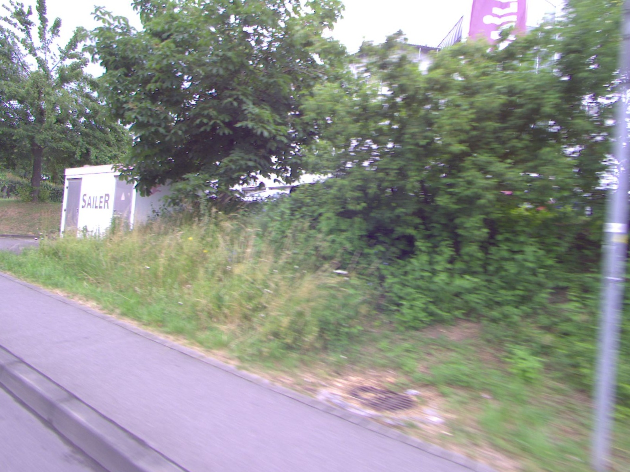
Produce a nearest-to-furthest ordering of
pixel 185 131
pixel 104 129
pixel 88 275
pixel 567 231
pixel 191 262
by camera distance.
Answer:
1. pixel 567 231
2. pixel 191 262
3. pixel 88 275
4. pixel 185 131
5. pixel 104 129

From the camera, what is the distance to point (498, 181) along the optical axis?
514cm

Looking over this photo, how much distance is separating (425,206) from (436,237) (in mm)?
633

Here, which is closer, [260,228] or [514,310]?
[514,310]

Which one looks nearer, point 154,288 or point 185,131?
point 154,288

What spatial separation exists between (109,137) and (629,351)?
19.6 metres

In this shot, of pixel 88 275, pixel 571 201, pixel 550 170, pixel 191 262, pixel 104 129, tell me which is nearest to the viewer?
pixel 550 170

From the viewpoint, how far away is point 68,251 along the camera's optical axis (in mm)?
8117

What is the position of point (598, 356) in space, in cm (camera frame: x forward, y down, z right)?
(390, 119, 291)

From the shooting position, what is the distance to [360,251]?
21.1ft

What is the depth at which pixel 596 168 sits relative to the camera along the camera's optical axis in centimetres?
483

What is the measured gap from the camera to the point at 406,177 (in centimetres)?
631

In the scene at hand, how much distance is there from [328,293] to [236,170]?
460 centimetres

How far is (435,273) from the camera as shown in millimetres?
5882

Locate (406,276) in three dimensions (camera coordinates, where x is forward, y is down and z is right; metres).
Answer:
(5.92, 0.60, 1.41)

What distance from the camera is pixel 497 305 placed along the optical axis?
5210 millimetres

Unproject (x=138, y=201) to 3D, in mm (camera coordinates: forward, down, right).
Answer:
(11964, -992, -5360)

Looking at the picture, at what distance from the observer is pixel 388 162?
5494 millimetres

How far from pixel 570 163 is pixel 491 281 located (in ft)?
6.35

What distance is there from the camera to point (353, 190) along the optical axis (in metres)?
5.48

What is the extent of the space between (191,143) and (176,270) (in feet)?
17.8

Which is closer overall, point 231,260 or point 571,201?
point 571,201

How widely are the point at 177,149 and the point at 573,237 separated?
8938mm
